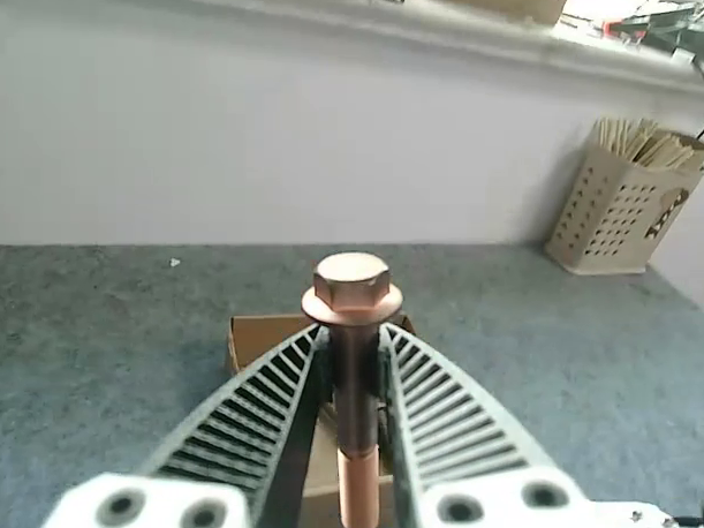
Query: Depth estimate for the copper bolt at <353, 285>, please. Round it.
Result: 0.11 m
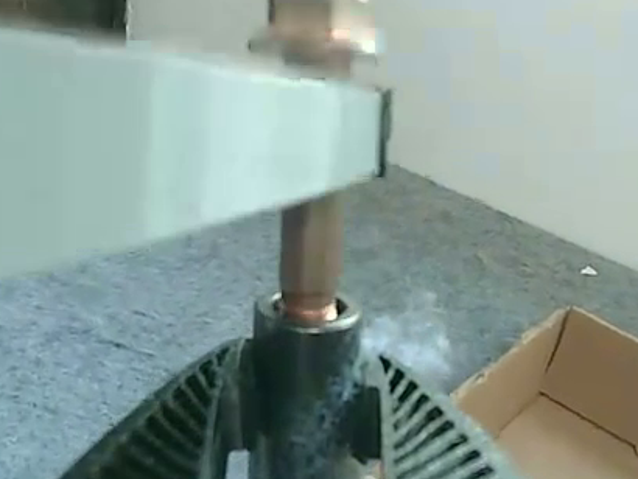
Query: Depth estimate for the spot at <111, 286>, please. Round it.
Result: 0.37 m
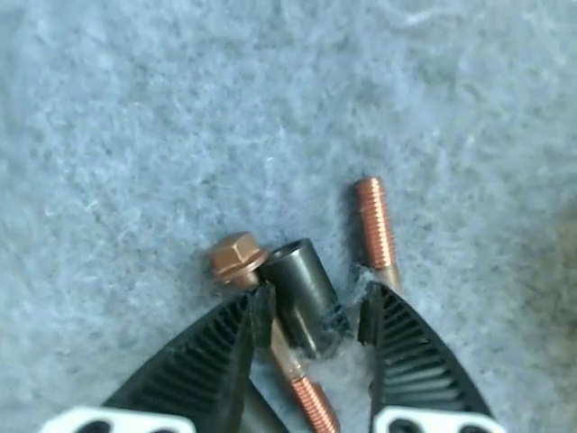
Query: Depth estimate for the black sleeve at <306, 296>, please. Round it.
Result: 0.11 m
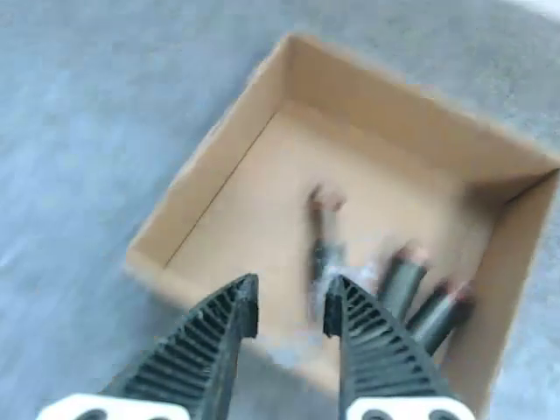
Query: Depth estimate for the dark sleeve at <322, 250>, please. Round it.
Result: 0.21 m
